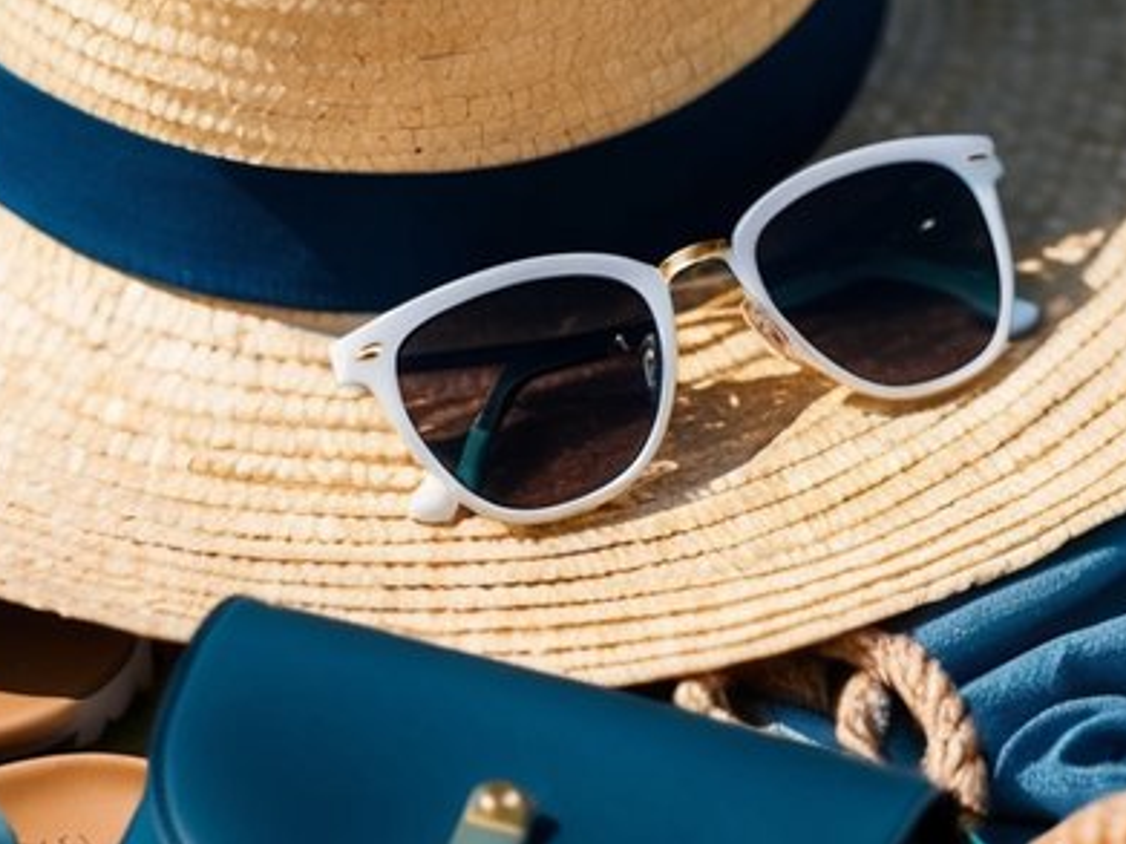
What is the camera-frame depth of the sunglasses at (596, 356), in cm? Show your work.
Edge pixels: (343, 383), (1002, 171)
Actual size parallel to the image plane: about 13.3 cm
Size in the image = sqrt((1002 - 343)^2 + (383 - 171)^2) = 692 px
Focal length: about 4130 px
Distance from the camera = focal length * actual size / size in the image = 4130 * 13.3 / 692 = 79.4 cm
